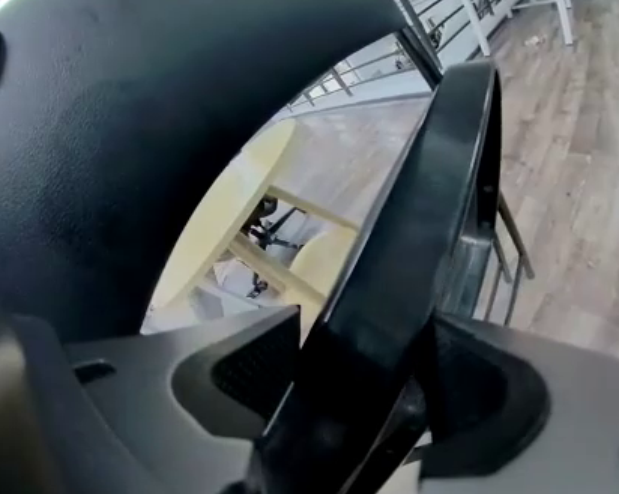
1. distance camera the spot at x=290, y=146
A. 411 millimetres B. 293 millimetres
A. 411 millimetres
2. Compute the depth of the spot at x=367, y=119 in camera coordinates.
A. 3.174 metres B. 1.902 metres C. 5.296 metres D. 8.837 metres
B. 1.902 metres
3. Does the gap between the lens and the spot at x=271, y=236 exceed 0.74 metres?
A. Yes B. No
A. Yes
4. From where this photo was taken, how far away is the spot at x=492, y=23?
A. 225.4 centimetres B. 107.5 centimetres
B. 107.5 centimetres
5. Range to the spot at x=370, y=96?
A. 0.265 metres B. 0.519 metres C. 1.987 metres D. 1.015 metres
C. 1.987 metres
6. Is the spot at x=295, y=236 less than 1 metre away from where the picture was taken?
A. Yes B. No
B. No
